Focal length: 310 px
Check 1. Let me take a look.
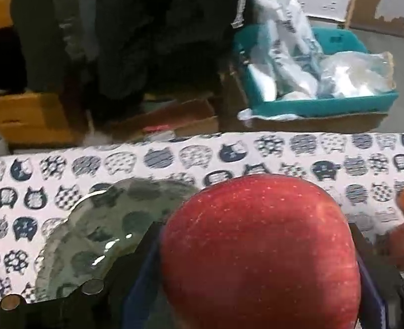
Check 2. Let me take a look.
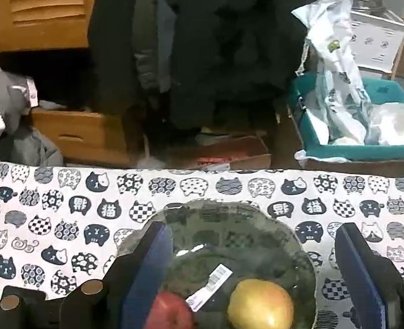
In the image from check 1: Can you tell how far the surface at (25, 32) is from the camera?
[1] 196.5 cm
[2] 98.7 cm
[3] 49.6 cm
3

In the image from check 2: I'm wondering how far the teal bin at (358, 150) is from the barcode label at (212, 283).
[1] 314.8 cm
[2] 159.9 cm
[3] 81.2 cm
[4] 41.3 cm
4

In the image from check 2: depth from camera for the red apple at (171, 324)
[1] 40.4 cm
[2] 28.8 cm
2

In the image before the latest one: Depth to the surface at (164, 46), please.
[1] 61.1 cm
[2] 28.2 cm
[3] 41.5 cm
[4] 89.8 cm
1

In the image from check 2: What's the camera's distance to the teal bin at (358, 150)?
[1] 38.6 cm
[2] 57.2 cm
2

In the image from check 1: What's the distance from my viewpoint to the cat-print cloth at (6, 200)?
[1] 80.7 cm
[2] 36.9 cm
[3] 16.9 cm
2

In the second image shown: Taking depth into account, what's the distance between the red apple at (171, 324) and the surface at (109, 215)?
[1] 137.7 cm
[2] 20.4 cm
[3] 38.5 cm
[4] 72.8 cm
2

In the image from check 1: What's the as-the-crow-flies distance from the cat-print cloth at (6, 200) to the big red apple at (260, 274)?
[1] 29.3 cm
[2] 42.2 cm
2

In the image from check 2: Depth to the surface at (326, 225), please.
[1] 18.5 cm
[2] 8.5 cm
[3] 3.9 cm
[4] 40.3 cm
4

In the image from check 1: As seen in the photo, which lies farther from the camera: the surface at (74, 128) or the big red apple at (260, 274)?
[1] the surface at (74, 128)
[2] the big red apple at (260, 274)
1

